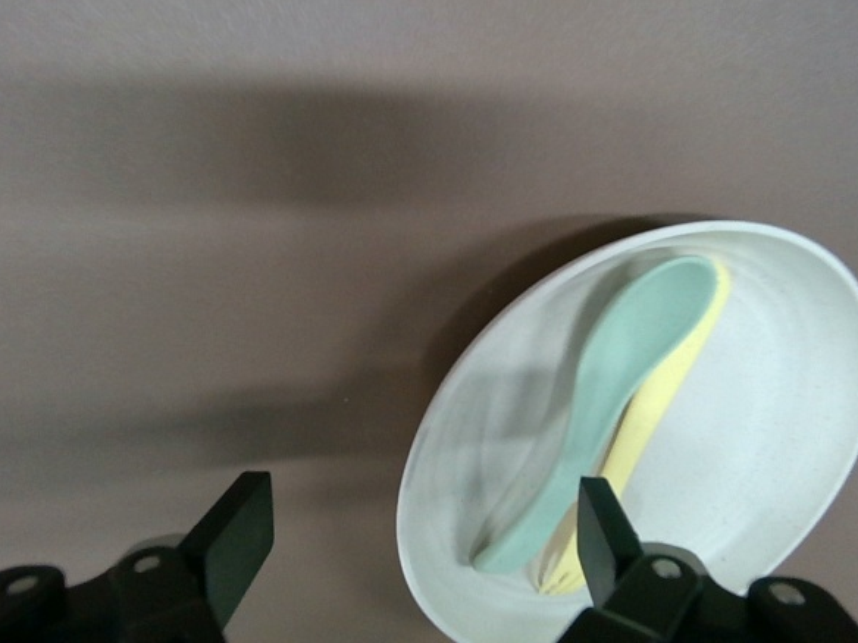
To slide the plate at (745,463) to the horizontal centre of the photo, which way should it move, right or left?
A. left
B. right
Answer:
A
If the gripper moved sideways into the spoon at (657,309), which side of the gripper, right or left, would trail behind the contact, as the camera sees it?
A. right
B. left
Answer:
B
